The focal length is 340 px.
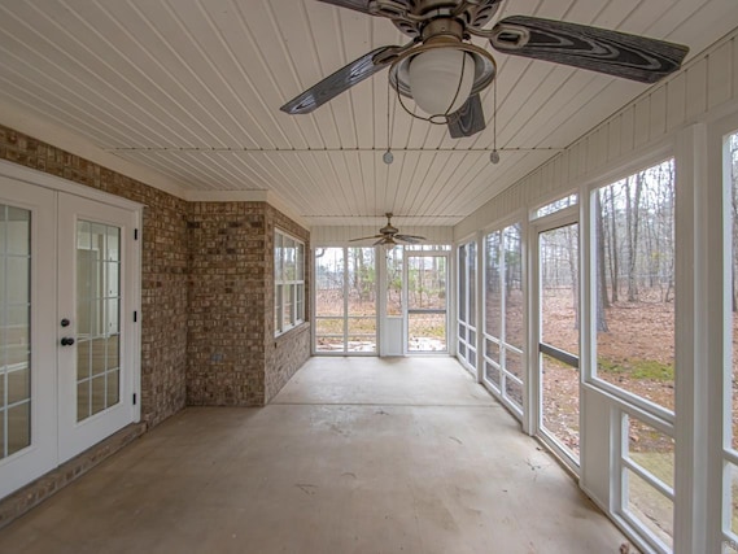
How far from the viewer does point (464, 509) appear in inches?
88.0

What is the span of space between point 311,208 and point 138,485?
12.3 feet

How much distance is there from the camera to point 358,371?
562cm

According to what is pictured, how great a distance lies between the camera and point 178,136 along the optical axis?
2523 mm

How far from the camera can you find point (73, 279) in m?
2.67

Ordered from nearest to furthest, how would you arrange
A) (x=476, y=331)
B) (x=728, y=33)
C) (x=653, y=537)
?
1. (x=728, y=33)
2. (x=653, y=537)
3. (x=476, y=331)

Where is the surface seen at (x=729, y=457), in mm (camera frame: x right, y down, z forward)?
(1553, 775, 1433)

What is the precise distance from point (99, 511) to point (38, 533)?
0.93 feet

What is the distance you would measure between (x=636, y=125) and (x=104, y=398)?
4.47 m

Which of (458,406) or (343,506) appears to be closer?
(343,506)

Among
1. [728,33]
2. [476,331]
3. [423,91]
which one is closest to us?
[423,91]

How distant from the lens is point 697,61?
153 centimetres

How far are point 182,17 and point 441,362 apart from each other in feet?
19.4

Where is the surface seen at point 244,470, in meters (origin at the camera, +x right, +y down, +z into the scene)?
(-0.99, 1.54, 2.71)

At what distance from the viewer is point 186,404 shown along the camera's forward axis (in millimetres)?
4060

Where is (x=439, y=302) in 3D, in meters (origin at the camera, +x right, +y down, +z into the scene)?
(1.43, 0.52, 6.80)

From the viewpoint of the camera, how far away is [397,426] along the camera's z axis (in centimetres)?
351

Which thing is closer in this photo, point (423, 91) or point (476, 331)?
point (423, 91)

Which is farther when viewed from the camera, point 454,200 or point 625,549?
point 454,200

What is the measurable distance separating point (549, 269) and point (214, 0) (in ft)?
9.87

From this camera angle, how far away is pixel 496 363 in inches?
174

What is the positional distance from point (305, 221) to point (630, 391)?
5.26 m

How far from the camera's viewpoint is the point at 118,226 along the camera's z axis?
314 cm
